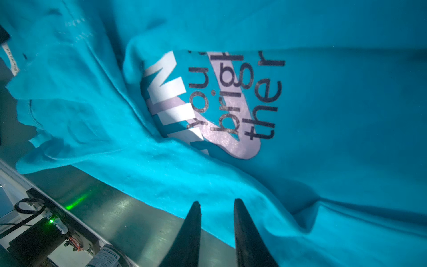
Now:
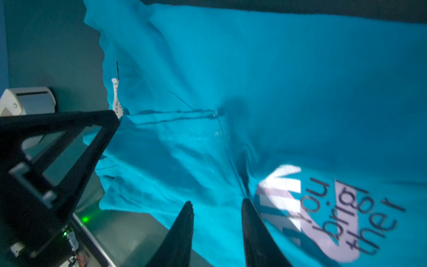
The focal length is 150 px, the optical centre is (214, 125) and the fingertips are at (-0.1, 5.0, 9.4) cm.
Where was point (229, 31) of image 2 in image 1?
out of view
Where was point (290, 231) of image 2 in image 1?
[196, 143]
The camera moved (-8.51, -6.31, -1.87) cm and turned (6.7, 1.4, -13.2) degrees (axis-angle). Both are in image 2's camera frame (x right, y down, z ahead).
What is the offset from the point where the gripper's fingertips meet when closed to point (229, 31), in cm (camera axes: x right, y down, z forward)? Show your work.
Same point in image 1: out of view, so can't triangulate
Depth ≈ 10.6 cm
Right of the camera ≈ 1.1 cm
Down from the camera ≈ -6.2 cm
Offset = (right, down, depth) - fingertips = (1.1, -6.2, 10.6) - (-0.1, 5.0, 9.4) = (1.2, -11.2, 1.2) cm
Between the fingers? no
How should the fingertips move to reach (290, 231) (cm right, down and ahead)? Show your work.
Same point in image 1: (196, 143)
Lens distortion: small
Corrected for the turn = (196, 143) rotated by (-6.7, -1.4, 13.2) degrees = (186, 156)
Parallax in x = 186 - 290 = -104 px
Pixels from centre = 186 - 214 = -28 px
Depth = (focal length * move right - pixels from centre * move ahead) / parallax = (150 * (-8.51) - (-28) * (-1.87)) / (-104) = (-1276.5 - 52.36) / (-104) = -1328.86 / (-104) = 12.8 cm
Right of the camera ≈ 6.5 cm
Down from the camera ≈ 8.5 cm
Offset = (right, down, depth) - fingertips = (6.5, 8.5, 12.8) - (-0.1, 5.0, 9.4) = (6.6, 3.5, 3.4) cm
Between the fingers? no
